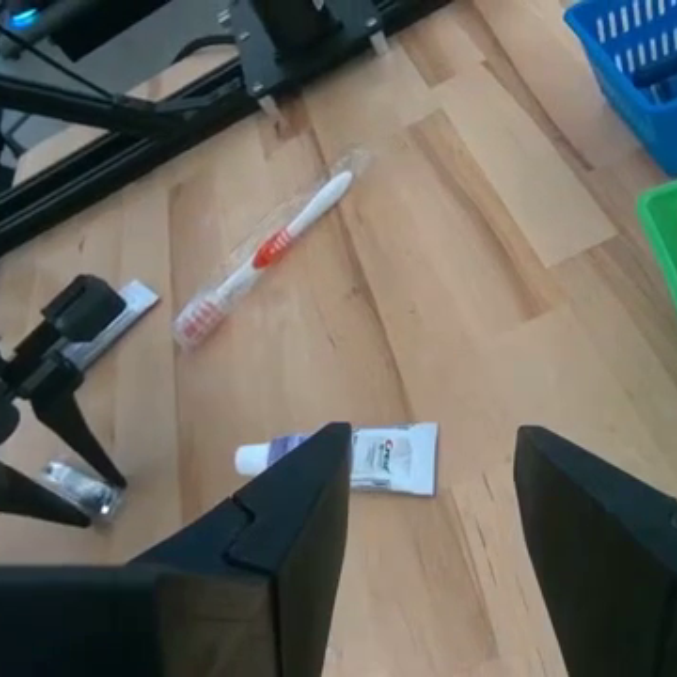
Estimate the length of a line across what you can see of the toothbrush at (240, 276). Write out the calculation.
True size ≈ 15.9 cm
Opposite edges: (178, 339), (345, 172)
Apparent size = sqrt((345 - 178)^2 + (339 - 172)^2) = 236 px
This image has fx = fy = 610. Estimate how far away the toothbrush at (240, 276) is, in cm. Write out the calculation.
Depth = focal length * true size / apparent size = 610 * 15.9 / 236 = 41.1 cm
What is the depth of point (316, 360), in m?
0.350
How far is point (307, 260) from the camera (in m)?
0.400
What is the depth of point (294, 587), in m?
0.065
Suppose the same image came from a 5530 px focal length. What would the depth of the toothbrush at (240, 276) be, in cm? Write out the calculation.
Depth = focal length * true size / apparent size = 5530 * 15.9 / 236 = 372.6 cm
